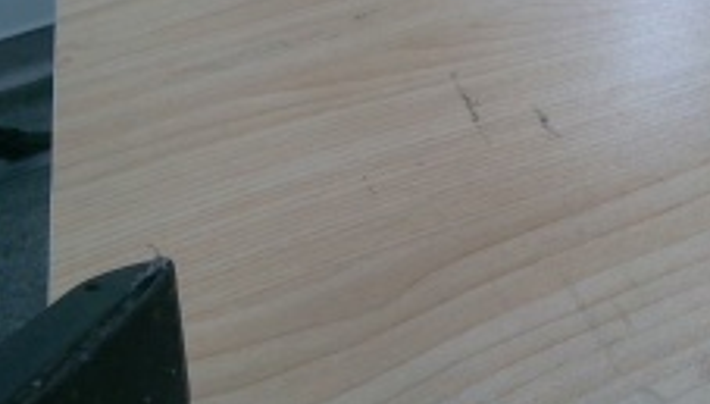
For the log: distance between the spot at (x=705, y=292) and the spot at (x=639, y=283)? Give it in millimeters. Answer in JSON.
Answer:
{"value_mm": 17}
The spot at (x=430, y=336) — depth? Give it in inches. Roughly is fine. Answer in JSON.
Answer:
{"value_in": 7}
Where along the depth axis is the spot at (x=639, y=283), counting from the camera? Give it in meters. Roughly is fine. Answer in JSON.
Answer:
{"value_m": 0.18}
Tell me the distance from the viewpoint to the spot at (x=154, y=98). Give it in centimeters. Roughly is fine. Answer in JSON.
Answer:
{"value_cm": 28}
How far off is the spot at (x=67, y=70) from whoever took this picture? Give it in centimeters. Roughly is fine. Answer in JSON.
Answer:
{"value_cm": 31}
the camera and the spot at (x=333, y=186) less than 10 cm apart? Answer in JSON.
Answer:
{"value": false}
